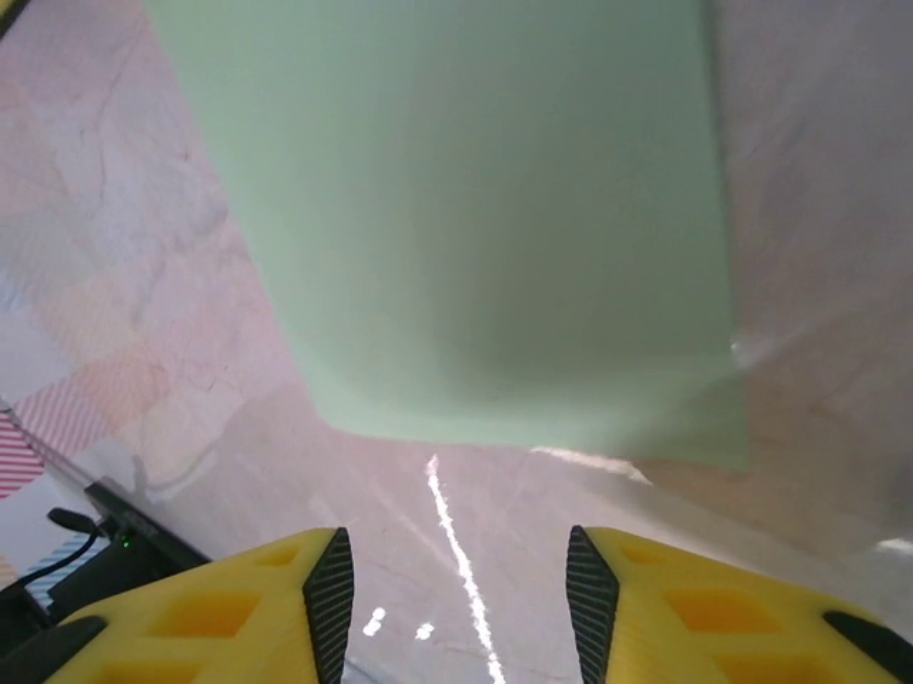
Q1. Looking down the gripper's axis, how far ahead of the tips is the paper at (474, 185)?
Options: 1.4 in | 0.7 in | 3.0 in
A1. 0.7 in

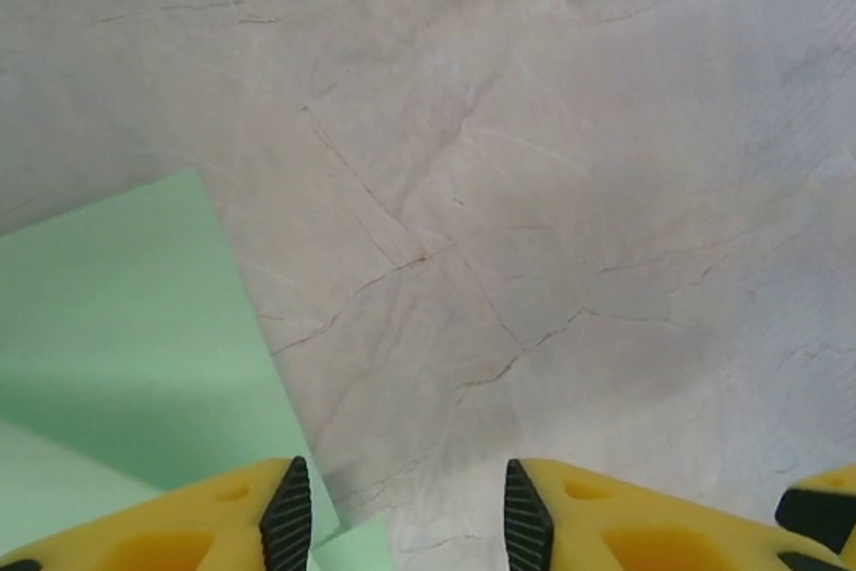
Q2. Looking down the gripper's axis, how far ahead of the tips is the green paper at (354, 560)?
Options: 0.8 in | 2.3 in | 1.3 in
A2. 2.3 in

